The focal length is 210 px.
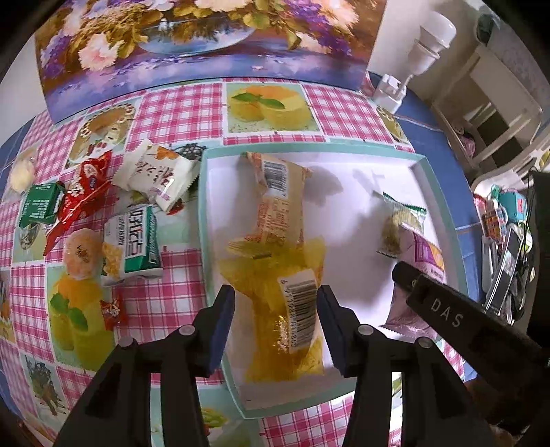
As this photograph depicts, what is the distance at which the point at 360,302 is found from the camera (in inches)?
7.36

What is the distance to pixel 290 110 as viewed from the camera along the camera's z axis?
0.818ft

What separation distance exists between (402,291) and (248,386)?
152 millimetres

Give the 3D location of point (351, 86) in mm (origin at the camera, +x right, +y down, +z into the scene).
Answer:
(139, -267, 290)

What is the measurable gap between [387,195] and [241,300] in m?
0.198

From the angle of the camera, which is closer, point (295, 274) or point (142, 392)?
point (142, 392)

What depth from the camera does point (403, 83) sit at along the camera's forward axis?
20.0 cm

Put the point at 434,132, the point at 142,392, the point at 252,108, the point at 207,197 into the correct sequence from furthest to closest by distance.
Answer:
the point at 434,132, the point at 252,108, the point at 207,197, the point at 142,392

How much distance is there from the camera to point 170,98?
0.747 ft

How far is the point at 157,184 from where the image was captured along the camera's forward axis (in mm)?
170

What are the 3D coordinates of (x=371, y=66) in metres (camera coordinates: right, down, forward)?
(0.226, -0.394, 0.334)

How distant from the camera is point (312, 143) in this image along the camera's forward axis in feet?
0.665

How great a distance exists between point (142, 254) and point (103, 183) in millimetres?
85

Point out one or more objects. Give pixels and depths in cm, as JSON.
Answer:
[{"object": "checked tablecloth", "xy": [172, 110], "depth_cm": 22.2}, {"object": "orange wafer pack", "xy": [278, 203], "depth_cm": 15.5}, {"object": "yellow packet", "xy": [285, 309], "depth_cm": 11.9}, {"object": "white tray", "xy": [355, 229], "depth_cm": 20.9}]

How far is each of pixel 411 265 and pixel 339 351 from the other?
0.110 m

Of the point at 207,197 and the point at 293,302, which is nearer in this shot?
the point at 293,302

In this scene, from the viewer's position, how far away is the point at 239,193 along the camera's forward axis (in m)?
0.199

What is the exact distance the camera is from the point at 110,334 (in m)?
0.140
